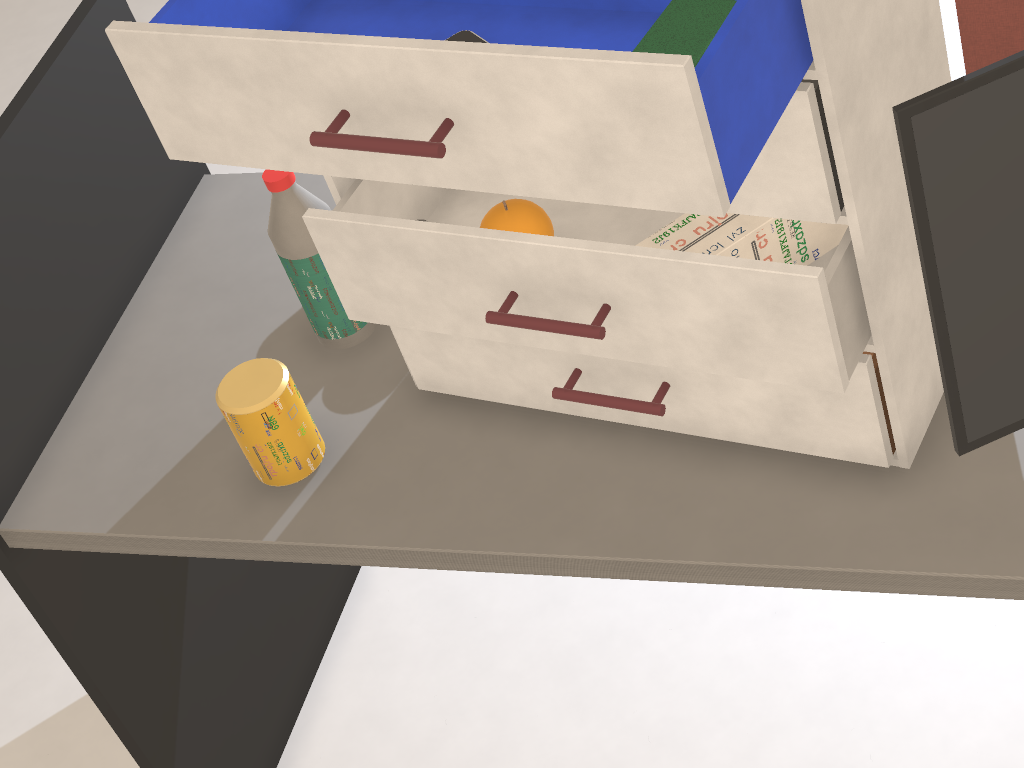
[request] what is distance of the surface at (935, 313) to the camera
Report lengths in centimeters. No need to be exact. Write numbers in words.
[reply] one hundred forty-eight centimetres
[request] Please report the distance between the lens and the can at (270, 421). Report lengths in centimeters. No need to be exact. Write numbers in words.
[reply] one hundred eighty-three centimetres
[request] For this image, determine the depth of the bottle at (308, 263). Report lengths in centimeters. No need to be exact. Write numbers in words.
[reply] one hundred ninety-four centimetres
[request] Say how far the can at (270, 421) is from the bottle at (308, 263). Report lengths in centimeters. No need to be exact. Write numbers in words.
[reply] nineteen centimetres
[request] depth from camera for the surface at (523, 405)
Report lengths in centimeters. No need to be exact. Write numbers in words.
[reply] one hundred eighty-six centimetres
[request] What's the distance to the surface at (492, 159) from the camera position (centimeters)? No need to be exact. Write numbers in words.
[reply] one hundred thirty-eight centimetres
